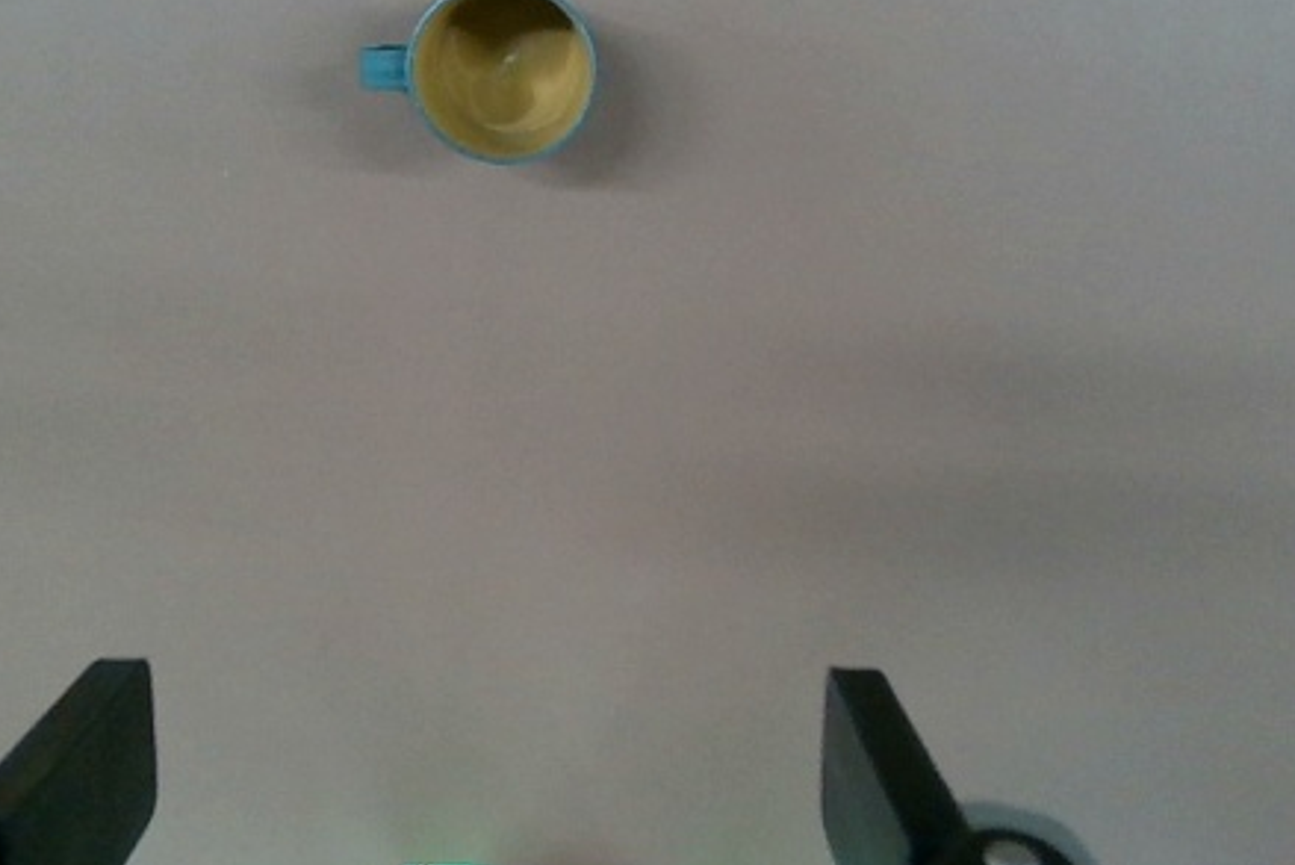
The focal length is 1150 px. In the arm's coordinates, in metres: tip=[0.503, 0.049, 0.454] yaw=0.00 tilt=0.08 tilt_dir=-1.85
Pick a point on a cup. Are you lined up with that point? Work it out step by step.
Cup: at (497, 66)
Where the gripper would land: (564, 222)
Gap right in the picture ≈ -0.033 m
Gap up in the picture ≈ 0.082 m
Picture right, in the arm's axes = (cos(yaw), sin(yaw)) = (cos(0.00), sin(0.00)) = (1.000, 0.000)
Picture up, in the arm's axes = (-sin(yaw), cos(yaw)) = (0.000, 1.000)
Move = gap right × picture right + gap up × picture up = -0.033 × (1.000, 0.000) + 0.082 × (0.000, 1.000) = (-0.033, 0.082) m
New position = tip + move = (0.503, 0.049) + (-0.033, 0.082) = (0.470, 0.131) m
Length of the move = √((-0.033)² + 0.082²) = 0.088 m
Lined up (within 0.02 m)? 0.088 ≥ 0.02, so no
